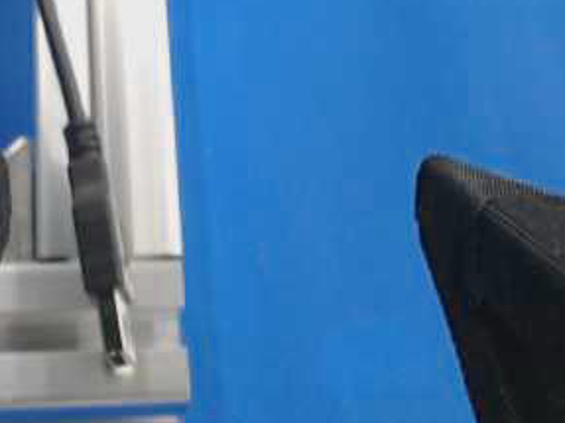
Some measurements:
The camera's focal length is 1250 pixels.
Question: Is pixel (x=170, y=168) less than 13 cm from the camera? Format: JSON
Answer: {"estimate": false}

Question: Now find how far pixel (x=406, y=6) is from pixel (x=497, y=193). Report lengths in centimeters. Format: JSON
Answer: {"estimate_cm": 20.7}

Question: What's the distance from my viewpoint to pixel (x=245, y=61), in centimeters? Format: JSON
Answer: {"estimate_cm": 31.7}

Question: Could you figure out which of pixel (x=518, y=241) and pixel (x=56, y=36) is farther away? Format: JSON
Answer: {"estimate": "pixel (x=56, y=36)"}

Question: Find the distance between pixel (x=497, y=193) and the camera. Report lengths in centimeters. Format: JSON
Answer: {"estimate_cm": 13.4}

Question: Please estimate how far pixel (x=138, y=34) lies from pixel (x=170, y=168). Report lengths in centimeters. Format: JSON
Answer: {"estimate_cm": 3.4}

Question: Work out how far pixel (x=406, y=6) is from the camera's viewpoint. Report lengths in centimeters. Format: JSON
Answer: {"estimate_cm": 33.4}

